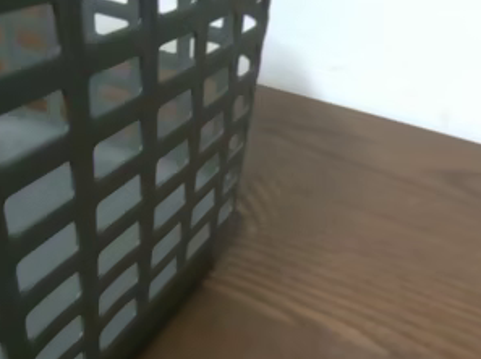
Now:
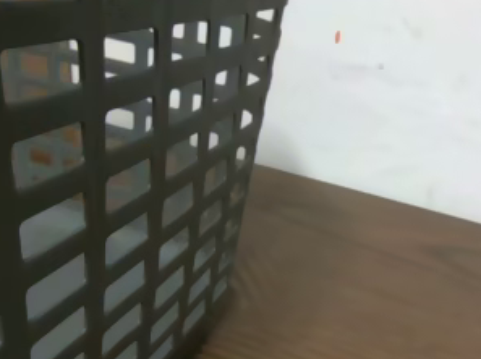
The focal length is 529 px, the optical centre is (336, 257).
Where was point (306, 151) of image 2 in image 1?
[316, 71]
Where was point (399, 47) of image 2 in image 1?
out of view
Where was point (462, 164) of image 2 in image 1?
out of view
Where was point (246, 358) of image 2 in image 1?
[255, 284]
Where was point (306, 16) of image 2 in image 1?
out of view
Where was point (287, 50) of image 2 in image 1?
out of view
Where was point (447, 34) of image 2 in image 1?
out of view
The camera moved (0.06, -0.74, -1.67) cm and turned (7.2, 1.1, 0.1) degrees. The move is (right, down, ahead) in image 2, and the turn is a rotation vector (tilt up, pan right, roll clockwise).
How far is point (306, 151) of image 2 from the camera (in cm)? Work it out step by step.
In image 1: (316, 71)
Lens distortion: small
Corrected for the turn = (316, 71) rotated by (-7.2, -1.1, -0.1) degrees = (306, 143)
Parallax in y = 143 − 151 = -8 px, too small to triangulate
Estimated depth ≈ 64.0 cm
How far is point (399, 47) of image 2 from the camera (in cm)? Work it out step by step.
In image 1: out of view, so can't triangulate
Estimated depth ≈ 56.1 cm
